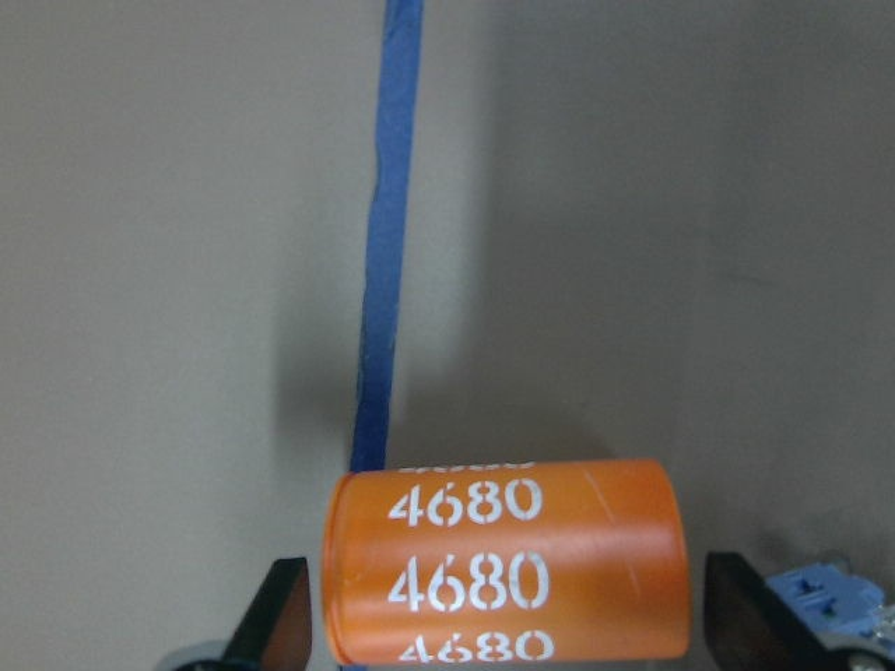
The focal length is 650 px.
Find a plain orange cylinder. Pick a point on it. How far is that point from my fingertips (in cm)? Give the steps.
Where the fingertips would meet: pixel (501, 570), depth ≈ 16.0 cm
Plain orange cylinder: pixel (498, 562), depth ≈ 14.0 cm
Ahead = object depth - fingertip depth = 14.0 - 16.0 = -2.0 cm
Right of the fingertips ≈ -0.2 cm
Down from the fingertips ≈ -0.9 cm
Total distance = √(ahead² + right² + down²) = √((-2.0)² + (-0.2)² + (-0.9)²) = 2.2 cm
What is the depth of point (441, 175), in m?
0.173
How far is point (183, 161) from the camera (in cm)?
17.8
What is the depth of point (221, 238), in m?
0.180
